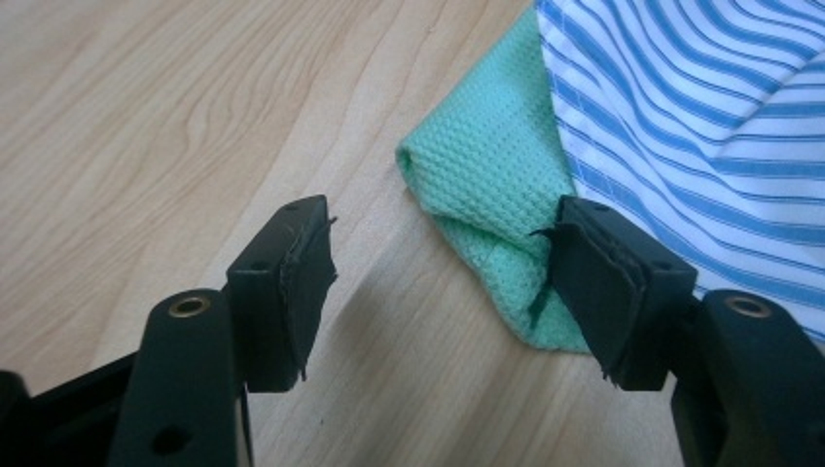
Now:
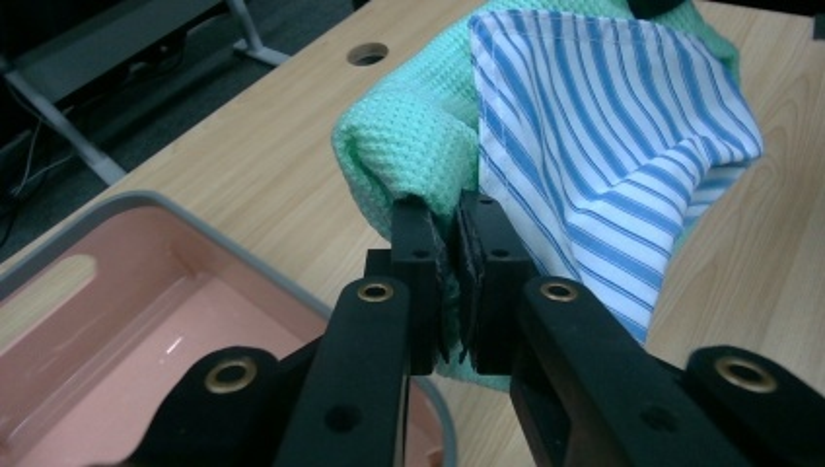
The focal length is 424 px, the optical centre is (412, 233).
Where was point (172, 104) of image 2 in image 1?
out of view
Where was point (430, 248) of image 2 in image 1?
on the gripper
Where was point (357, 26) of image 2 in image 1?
out of view
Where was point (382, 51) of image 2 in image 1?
out of view
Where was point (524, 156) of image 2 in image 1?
moved
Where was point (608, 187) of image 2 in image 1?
moved
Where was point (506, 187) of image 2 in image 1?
moved
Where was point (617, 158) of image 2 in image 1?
moved
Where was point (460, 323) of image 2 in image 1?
on the gripper
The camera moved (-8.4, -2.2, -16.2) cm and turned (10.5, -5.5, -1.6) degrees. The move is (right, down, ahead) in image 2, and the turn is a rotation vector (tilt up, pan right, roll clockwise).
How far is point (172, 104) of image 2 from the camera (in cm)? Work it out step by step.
In image 1: out of view, so can't triangulate
Estimated depth ~ 168.5 cm
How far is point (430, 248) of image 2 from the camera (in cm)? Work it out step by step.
In image 1: it moves with the camera, so can't triangulate
Estimated depth ~ 8.4 cm
